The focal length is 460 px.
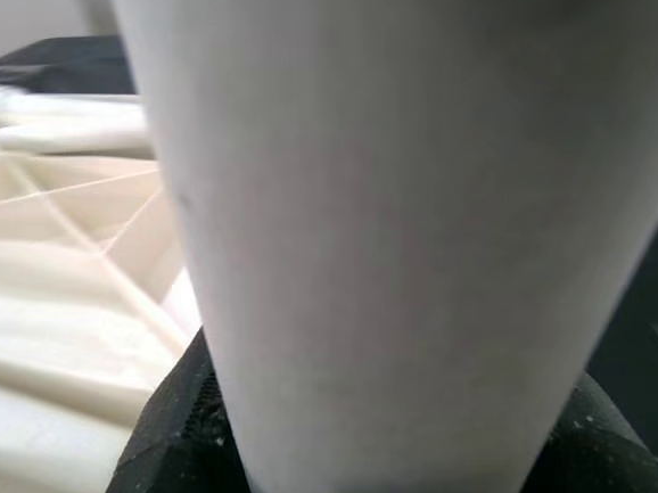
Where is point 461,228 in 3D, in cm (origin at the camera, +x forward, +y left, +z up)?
(6.8, -1.9, 0.3)

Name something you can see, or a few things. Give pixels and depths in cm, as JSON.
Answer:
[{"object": "leg", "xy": [386, 203], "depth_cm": 6.8}]

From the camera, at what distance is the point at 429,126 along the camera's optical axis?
5.5 centimetres

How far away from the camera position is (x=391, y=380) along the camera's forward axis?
0.060 m

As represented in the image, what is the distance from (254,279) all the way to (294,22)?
0.036 metres

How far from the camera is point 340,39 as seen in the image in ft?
0.186

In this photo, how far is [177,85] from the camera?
0.239 feet

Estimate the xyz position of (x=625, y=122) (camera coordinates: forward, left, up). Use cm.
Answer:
(6.3, -4.0, 1.7)

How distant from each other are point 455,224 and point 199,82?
1.74 inches

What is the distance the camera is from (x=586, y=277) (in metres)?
0.064

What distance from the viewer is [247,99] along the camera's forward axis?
0.067 m

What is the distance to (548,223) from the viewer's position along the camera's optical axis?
0.211 ft

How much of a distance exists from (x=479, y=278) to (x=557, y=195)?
0.050 ft

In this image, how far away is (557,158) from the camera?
6.2 cm
